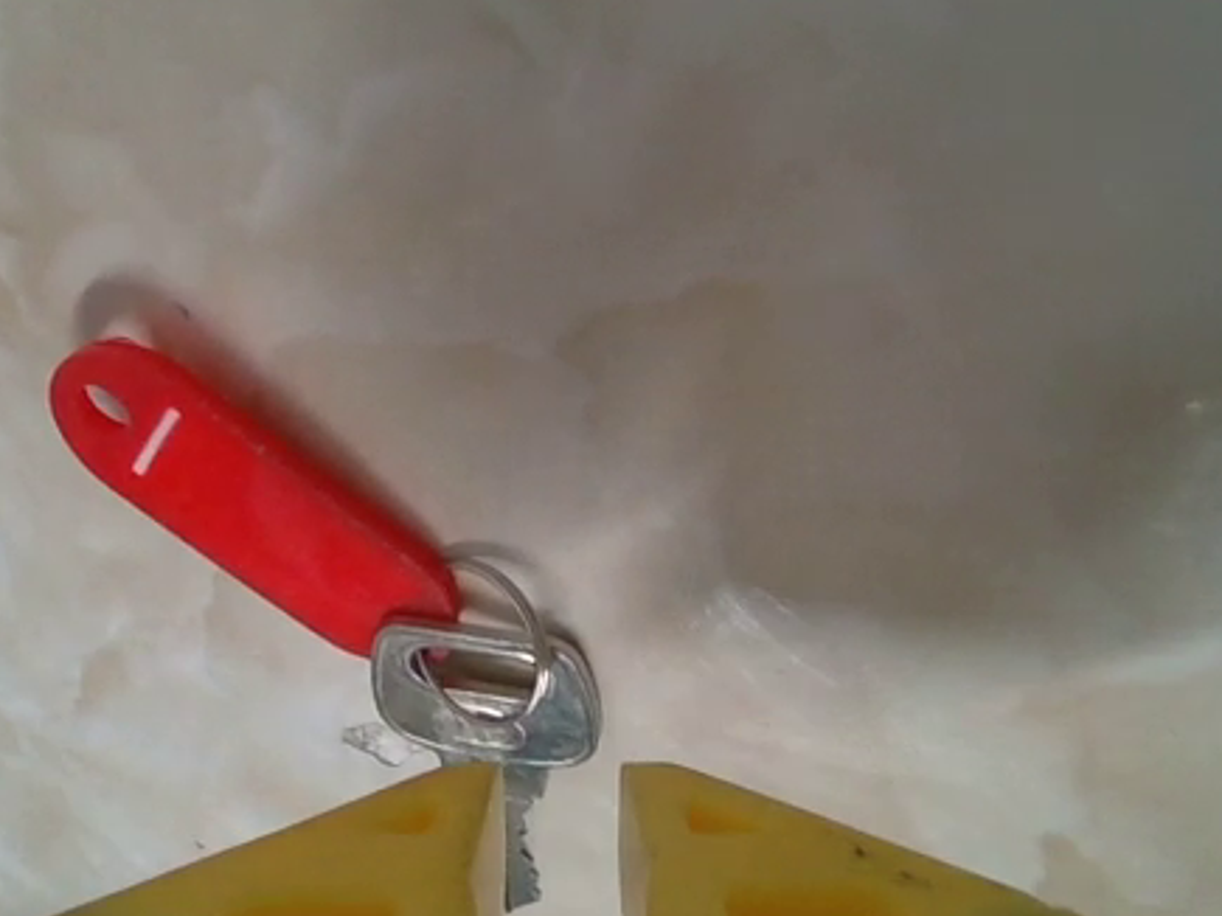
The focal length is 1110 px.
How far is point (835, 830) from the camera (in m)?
0.076
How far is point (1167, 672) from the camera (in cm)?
8.6
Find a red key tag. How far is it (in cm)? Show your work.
Location: (203, 467)
Edge pixels: (63, 364), (415, 617)
Apparent span = √((415 - 63)² + (617 - 364)²) = 433 px
True span ≈ 4.4 cm
Distance from the camera = focal length × true span / apparent span = 1110 × 4.4 / 433 = 11.3 cm
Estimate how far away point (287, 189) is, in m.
0.095
